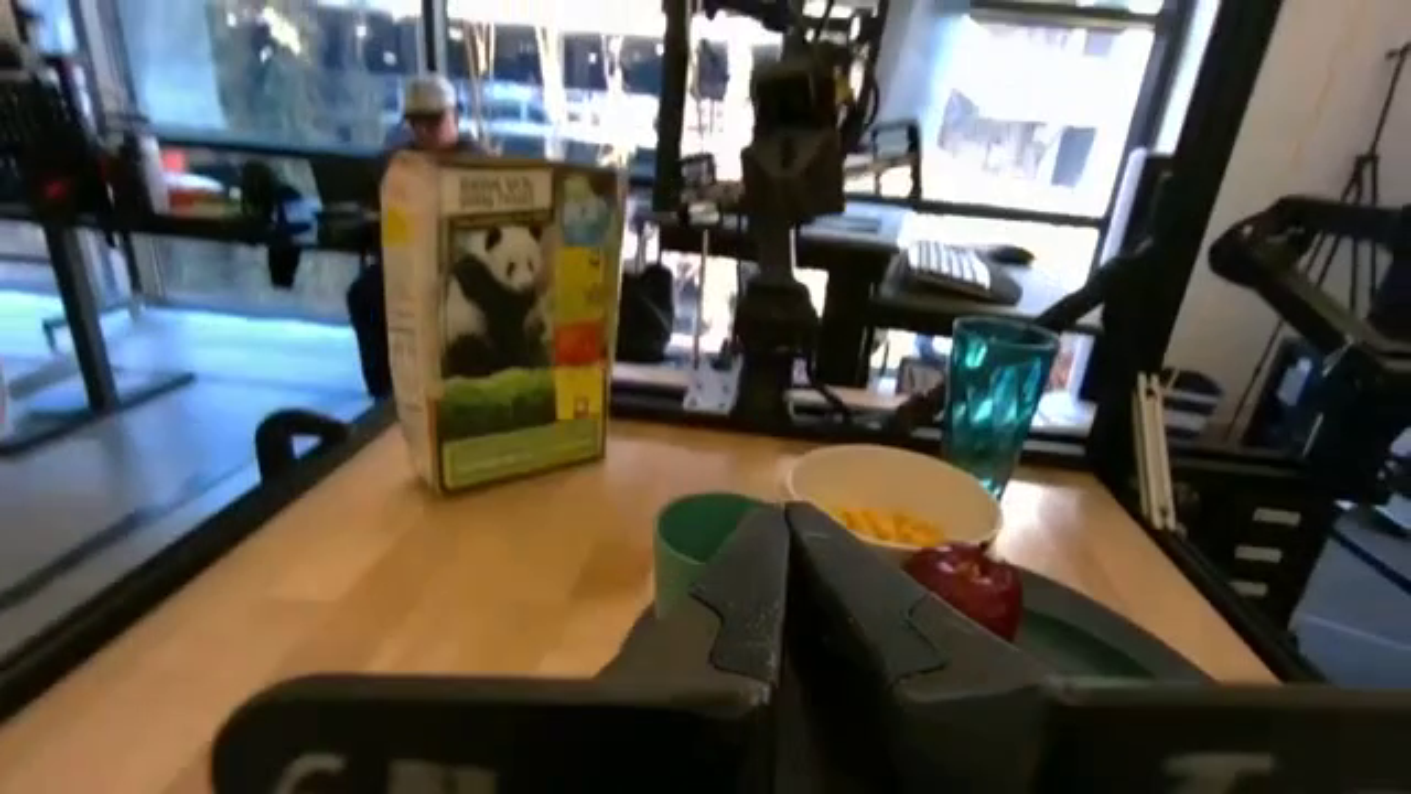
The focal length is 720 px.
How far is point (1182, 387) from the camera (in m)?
3.116
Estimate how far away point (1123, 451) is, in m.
0.726
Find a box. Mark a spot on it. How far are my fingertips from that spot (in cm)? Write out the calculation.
Where the fingertips would meet: at (778, 529), depth ≈ 11.0 cm
Box: at (501, 228), depth ≈ 55.1 cm
Ahead = object depth - fingertip depth = 55.1 - 11.0 = 44.1 cm
Right of the fingertips ≈ -17.3 cm
Down from the fingertips ≈ -15.5 cm
Total distance = sqrt(ahead^2 + right^2 + down^2) = sqrt(44.1^2 + (-17.3)^2 + (-15.5)^2) = 49.8 cm
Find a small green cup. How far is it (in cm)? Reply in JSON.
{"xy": [697, 521], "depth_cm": 42.1}
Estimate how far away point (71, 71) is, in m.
1.912
